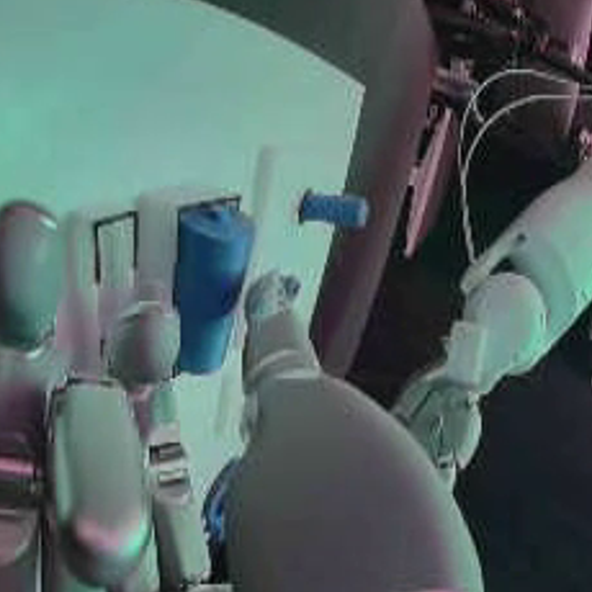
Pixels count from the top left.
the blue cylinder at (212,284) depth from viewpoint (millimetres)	136
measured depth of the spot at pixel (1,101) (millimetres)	70
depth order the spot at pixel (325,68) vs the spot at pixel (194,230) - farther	spot at pixel (325,68)
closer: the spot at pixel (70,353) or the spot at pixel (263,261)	spot at pixel (70,353)
